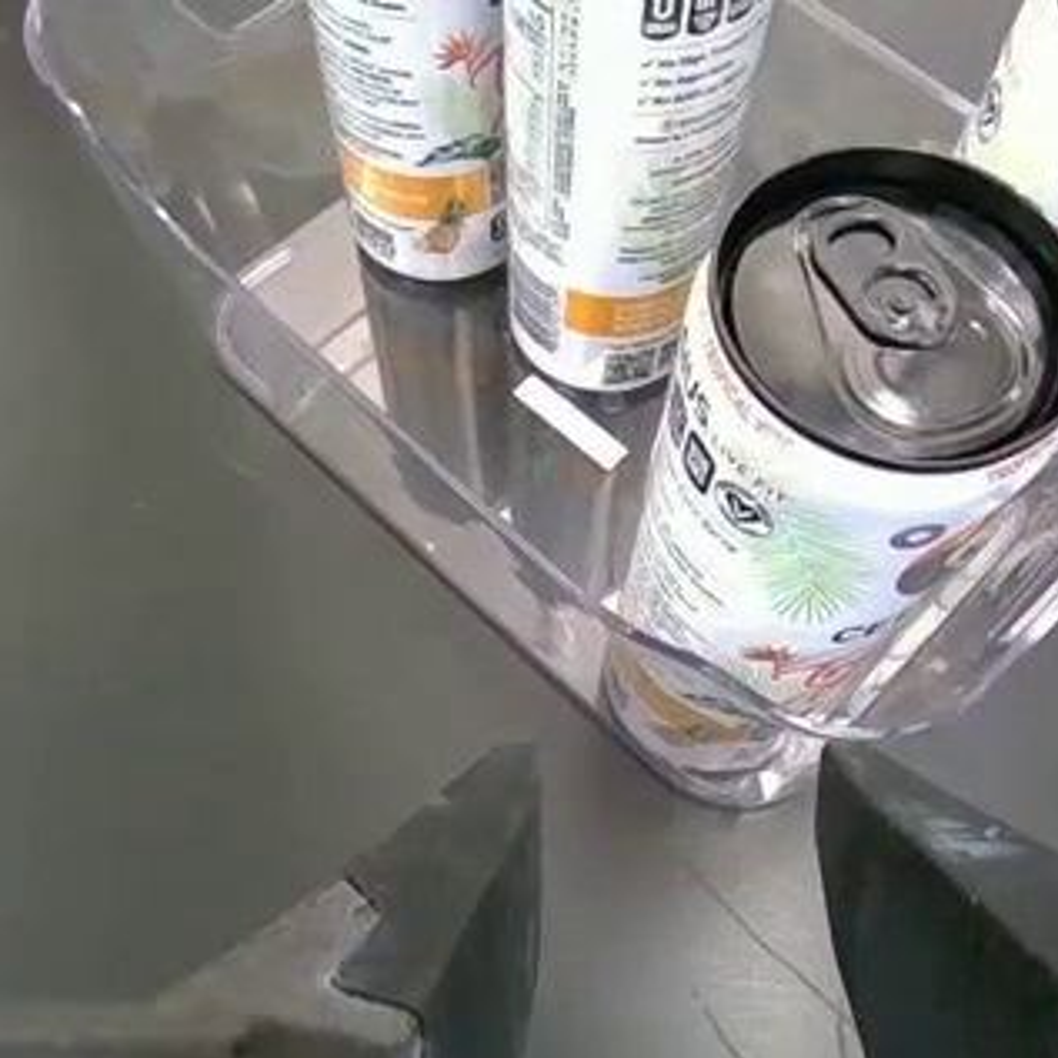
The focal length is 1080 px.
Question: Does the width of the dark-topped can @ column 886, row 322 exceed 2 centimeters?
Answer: yep

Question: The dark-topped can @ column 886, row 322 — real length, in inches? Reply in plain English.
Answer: Tip to tip, the dark-topped can @ column 886, row 322 measures about 3.7 inches.

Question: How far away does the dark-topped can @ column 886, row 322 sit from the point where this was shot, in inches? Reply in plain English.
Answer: From the viewpoint of this photo, the dark-topped can @ column 886, row 322 is 5.9 inches away.

